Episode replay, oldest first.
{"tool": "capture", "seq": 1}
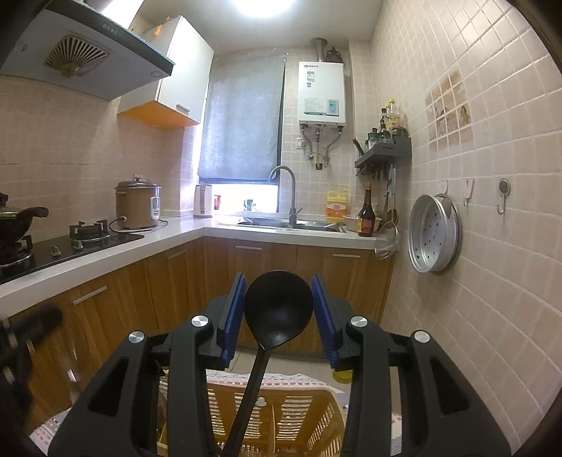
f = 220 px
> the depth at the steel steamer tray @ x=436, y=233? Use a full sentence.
The steel steamer tray @ x=436, y=233 lies at roughly 61.5 centimeters from the camera.
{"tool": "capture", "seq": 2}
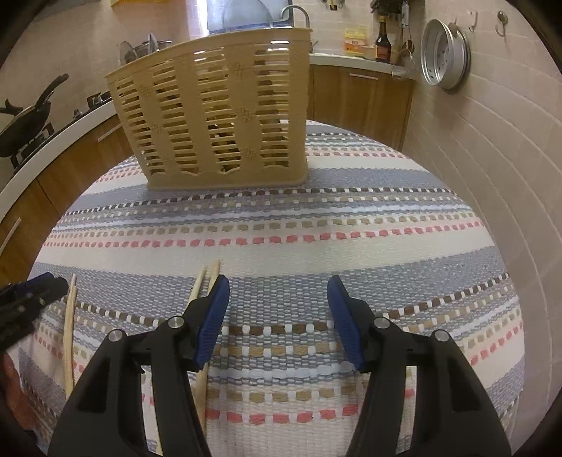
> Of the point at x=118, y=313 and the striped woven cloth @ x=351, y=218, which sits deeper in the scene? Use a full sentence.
Between the point at x=118, y=313 and the striped woven cloth @ x=351, y=218, the object deeper in the scene is the striped woven cloth @ x=351, y=218.
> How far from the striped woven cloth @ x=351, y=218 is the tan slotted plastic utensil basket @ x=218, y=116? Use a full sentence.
The 3D distance between the tan slotted plastic utensil basket @ x=218, y=116 and the striped woven cloth @ x=351, y=218 comes to 14.1 centimeters.
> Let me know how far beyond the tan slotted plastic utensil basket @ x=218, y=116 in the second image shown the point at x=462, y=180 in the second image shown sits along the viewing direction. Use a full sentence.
The additional distance from the camera to the point at x=462, y=180 in the second image shown, beyond the tan slotted plastic utensil basket @ x=218, y=116 in the second image shown, is 28.6 centimeters.
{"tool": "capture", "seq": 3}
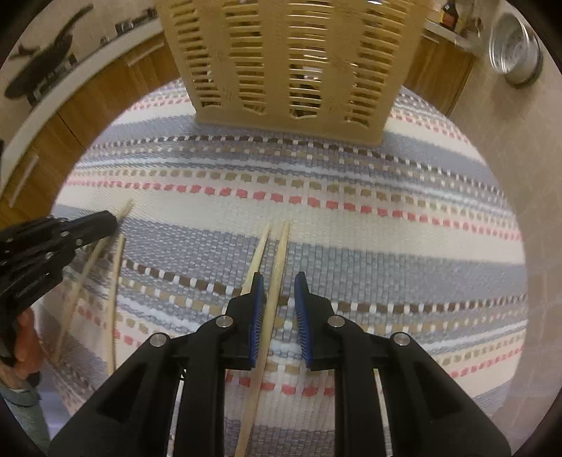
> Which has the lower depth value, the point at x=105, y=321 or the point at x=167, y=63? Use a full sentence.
In the depth comparison of the point at x=105, y=321 and the point at x=167, y=63, the closer one is the point at x=105, y=321.
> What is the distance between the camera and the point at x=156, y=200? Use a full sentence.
The point at x=156, y=200 is at a depth of 15.8 centimeters.
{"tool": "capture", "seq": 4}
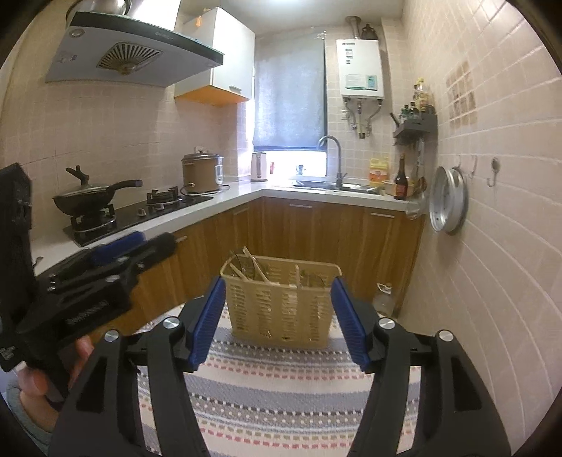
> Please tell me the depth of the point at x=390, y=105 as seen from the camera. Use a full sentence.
The camera is separated from the point at x=390, y=105 by 134.5 centimeters.
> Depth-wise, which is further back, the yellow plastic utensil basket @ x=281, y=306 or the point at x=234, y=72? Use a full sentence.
Of the yellow plastic utensil basket @ x=281, y=306 and the point at x=234, y=72, the more remote from the camera is the point at x=234, y=72.
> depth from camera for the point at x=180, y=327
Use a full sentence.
The point at x=180, y=327 has a depth from the camera of 7.4 centimeters.
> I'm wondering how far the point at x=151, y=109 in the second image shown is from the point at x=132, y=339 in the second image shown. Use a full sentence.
Measured in 3D, the distance from the point at x=132, y=339 in the second image shown to the point at x=151, y=109 in the second image shown is 17.9 centimeters.
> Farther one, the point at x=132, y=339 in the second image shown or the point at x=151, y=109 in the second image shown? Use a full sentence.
Of the two, the point at x=132, y=339 in the second image shown and the point at x=151, y=109 in the second image shown, the farther is the point at x=151, y=109 in the second image shown.
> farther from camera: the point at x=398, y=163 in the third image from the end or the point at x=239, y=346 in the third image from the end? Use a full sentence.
Between the point at x=239, y=346 in the third image from the end and the point at x=398, y=163 in the third image from the end, the one that lies farther from the camera is the point at x=398, y=163 in the third image from the end.
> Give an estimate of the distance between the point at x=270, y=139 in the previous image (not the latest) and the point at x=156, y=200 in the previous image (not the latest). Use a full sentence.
The straight-line distance between the point at x=270, y=139 in the previous image (not the latest) and the point at x=156, y=200 in the previous image (not the latest) is 11.0 centimeters.
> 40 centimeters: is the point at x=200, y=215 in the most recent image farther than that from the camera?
Yes.
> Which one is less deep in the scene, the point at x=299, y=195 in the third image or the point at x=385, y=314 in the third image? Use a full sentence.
Looking at the point at x=299, y=195 in the third image and the point at x=385, y=314 in the third image, what sits nearer the lens is the point at x=385, y=314 in the third image.
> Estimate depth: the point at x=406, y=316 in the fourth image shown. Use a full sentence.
From where the picture was taken, the point at x=406, y=316 in the fourth image shown is about 111.5 centimeters away.
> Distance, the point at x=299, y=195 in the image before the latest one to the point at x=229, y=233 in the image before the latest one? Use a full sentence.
Taking depth into account, the point at x=299, y=195 in the image before the latest one and the point at x=229, y=233 in the image before the latest one are 5.7 centimeters apart.
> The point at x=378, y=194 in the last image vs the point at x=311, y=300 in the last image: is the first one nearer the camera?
No.
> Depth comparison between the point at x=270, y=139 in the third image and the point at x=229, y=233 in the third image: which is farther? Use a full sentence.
From the camera's viewpoint, the farther of the point at x=270, y=139 in the third image and the point at x=229, y=233 in the third image is the point at x=270, y=139 in the third image.
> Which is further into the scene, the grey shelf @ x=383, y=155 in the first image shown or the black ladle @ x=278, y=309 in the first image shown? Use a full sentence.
Of the grey shelf @ x=383, y=155 in the first image shown and the black ladle @ x=278, y=309 in the first image shown, the more remote from the camera is the grey shelf.
